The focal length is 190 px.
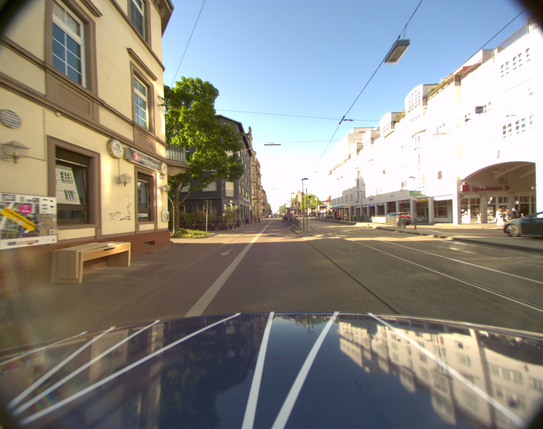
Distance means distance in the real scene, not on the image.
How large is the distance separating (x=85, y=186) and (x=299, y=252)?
749cm

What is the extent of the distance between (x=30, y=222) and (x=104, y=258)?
163cm

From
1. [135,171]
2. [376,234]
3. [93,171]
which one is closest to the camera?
[93,171]

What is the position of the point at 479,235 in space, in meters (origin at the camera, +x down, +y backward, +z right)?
(1.25, -12.36, 13.42)

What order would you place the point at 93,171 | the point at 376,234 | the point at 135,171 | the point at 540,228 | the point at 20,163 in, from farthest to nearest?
the point at 376,234 → the point at 540,228 → the point at 135,171 → the point at 93,171 → the point at 20,163

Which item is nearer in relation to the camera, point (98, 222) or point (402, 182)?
point (98, 222)

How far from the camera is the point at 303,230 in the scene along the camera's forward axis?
59.9ft

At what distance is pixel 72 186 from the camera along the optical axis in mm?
5624

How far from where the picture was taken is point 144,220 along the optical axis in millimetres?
8206

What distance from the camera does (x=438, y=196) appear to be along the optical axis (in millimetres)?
24415

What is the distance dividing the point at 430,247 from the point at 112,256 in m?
12.8

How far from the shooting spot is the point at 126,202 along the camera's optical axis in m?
6.83

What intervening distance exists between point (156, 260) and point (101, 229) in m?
2.04

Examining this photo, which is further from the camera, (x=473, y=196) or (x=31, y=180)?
(x=473, y=196)

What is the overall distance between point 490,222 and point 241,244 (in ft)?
95.4

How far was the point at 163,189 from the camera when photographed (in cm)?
899

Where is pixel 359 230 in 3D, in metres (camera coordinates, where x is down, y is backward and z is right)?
(1.37, -18.50, 8.41)

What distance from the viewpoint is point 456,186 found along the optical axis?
21.2 metres

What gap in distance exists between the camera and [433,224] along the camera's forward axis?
2406 cm

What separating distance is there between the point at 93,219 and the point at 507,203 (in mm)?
35283

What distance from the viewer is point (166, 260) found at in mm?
7286

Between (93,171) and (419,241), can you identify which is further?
(419,241)

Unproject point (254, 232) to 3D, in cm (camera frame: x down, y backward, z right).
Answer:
(167, -2017, -191)
